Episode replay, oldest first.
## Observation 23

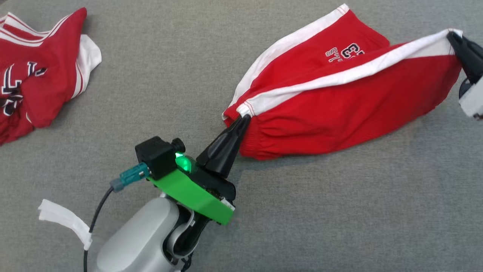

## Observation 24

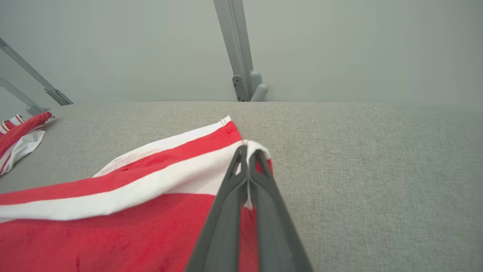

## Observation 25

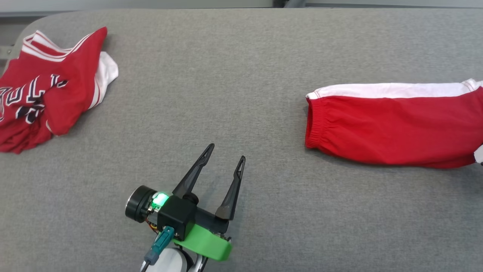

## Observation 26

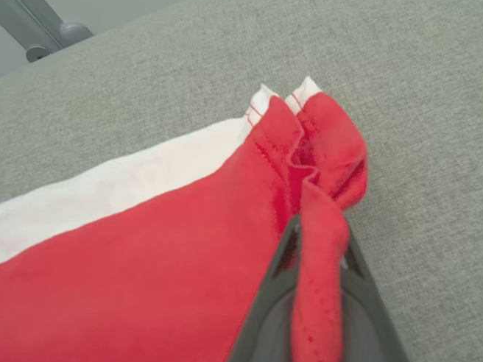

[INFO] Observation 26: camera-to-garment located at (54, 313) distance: 140 mm
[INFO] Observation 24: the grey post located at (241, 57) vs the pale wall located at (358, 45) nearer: the pale wall
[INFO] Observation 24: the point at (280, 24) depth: 494 mm
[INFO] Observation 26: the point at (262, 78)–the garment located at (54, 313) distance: 141 mm
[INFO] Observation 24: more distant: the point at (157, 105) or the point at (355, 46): the point at (355, 46)
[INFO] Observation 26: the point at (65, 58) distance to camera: 283 mm
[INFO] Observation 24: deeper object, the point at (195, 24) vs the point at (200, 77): the point at (200, 77)
